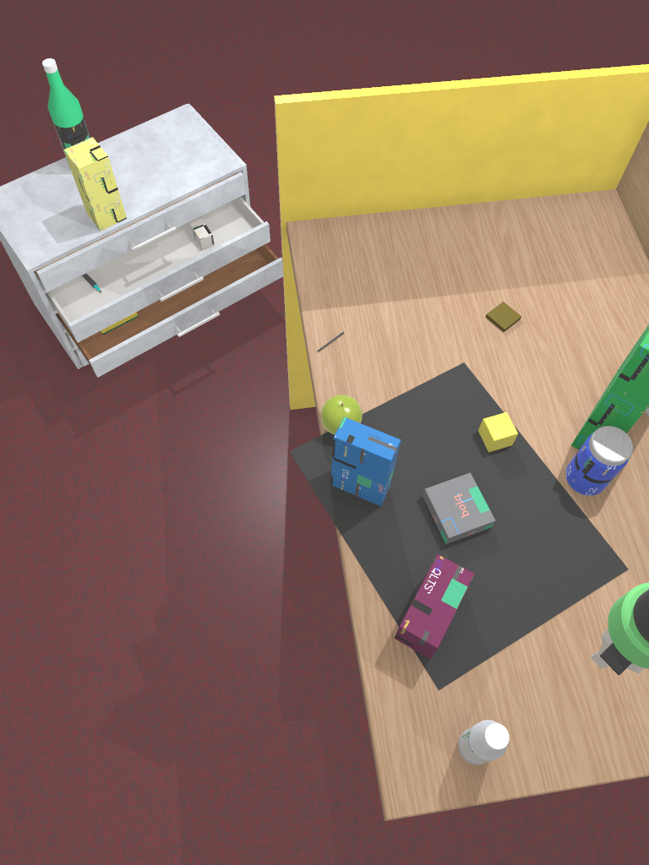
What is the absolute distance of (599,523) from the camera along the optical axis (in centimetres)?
118.7

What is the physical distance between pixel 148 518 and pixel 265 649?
0.48 metres

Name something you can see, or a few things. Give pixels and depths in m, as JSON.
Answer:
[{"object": "box", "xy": [434, 606], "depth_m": 1.041}, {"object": "jar", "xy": [599, 460], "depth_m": 1.110}]

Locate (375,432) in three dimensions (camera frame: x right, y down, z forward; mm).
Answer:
(74, -1, 1063)

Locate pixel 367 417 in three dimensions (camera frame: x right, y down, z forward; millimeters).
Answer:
(74, -25, 1269)

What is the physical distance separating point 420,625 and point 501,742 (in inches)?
7.33

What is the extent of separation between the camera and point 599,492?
1196 mm

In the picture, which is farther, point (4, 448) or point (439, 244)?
point (4, 448)

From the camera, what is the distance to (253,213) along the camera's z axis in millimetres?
2062

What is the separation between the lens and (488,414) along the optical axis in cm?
127.6

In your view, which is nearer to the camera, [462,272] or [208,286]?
[462,272]

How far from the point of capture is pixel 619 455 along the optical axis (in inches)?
43.39

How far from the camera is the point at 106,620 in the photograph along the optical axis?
1855 mm

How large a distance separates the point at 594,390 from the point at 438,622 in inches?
21.31

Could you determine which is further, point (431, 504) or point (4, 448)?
point (4, 448)

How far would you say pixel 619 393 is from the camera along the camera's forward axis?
1.08m

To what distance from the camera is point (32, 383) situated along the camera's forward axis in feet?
7.14

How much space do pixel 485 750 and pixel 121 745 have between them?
1.10 meters
